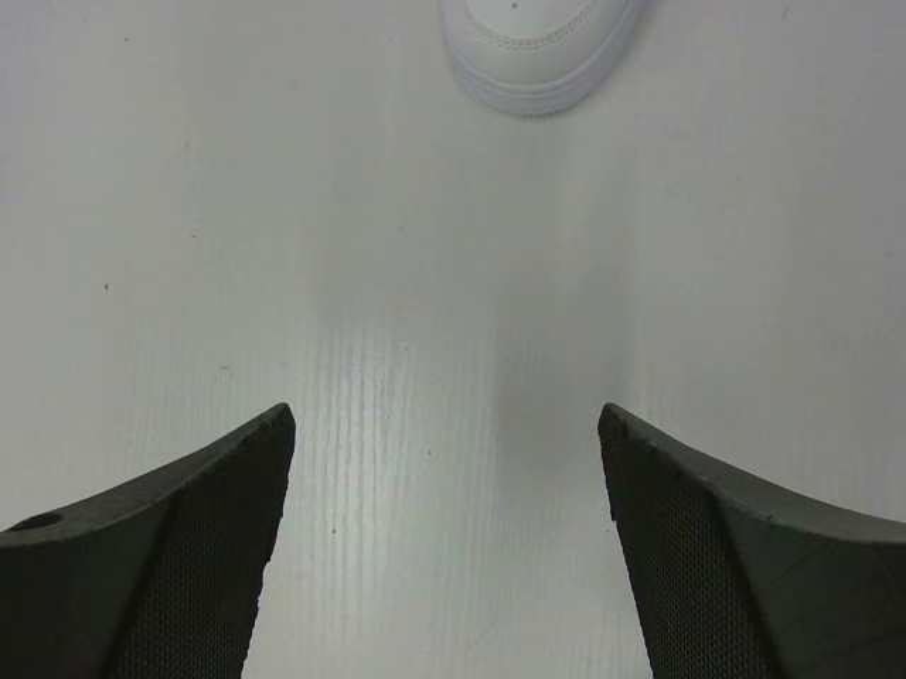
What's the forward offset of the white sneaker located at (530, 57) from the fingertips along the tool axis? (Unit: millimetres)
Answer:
Looks like 147 mm.
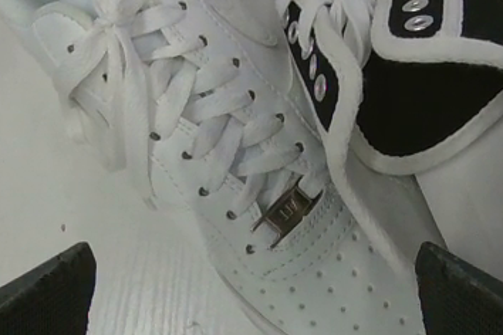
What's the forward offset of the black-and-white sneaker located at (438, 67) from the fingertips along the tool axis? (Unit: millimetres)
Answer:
Looks like 62 mm.
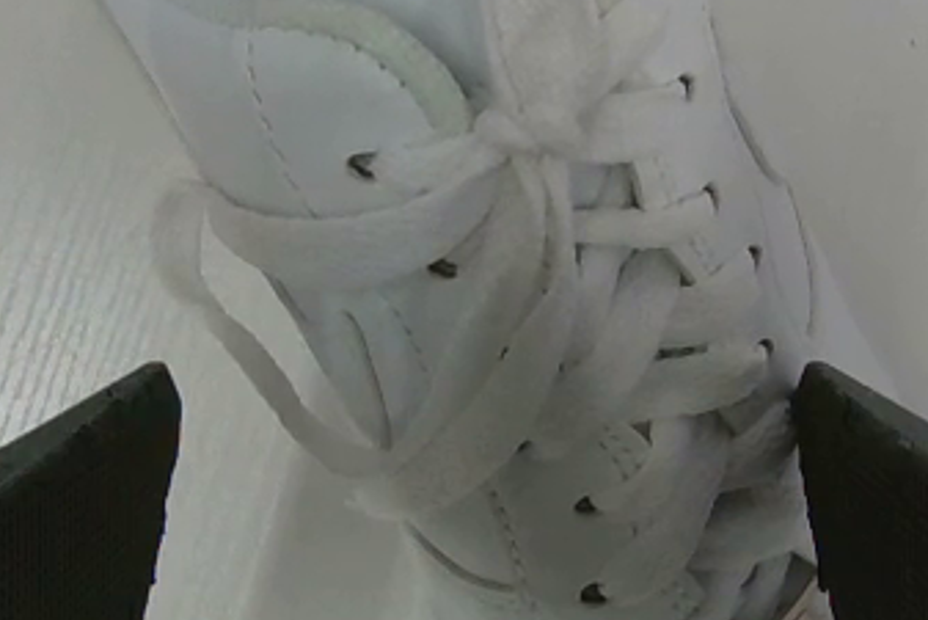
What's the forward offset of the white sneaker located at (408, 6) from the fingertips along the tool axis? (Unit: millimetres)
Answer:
Looks like 10 mm.
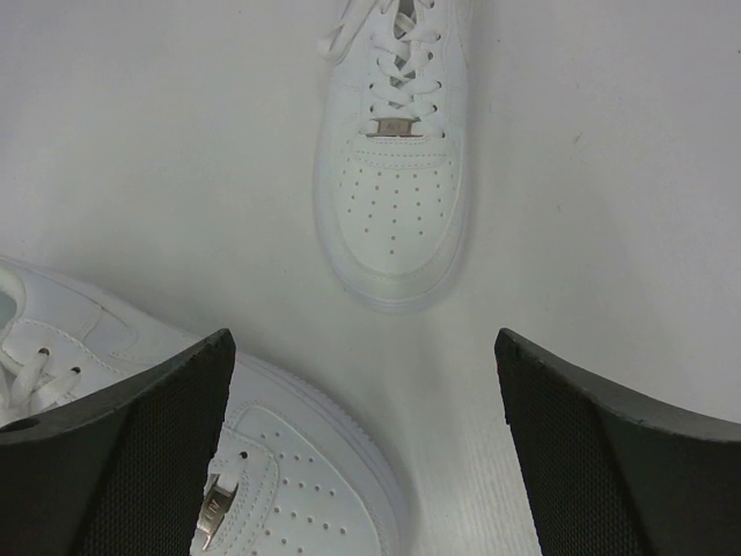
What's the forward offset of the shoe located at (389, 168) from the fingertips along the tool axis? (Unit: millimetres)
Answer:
Looks like 116 mm.
